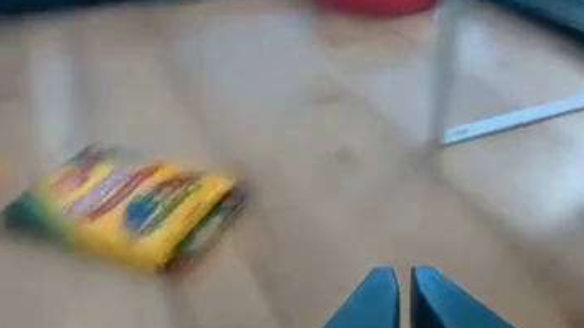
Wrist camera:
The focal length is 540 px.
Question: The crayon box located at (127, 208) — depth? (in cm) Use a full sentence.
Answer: Judging by eye, the crayon box located at (127, 208) is 29.2 cm from the camera.

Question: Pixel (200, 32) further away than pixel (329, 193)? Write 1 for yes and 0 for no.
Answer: 1

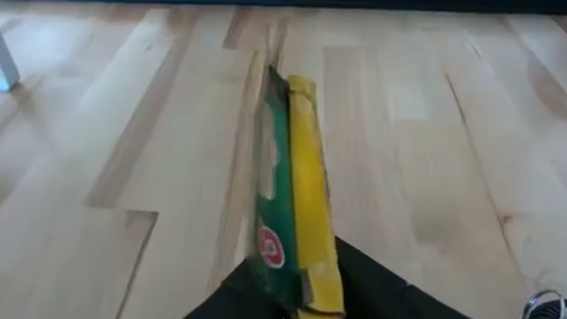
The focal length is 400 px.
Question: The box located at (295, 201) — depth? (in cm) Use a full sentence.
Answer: Judging by eye, the box located at (295, 201) is 8.2 cm from the camera.

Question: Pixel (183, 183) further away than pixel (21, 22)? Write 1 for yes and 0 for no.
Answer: 0

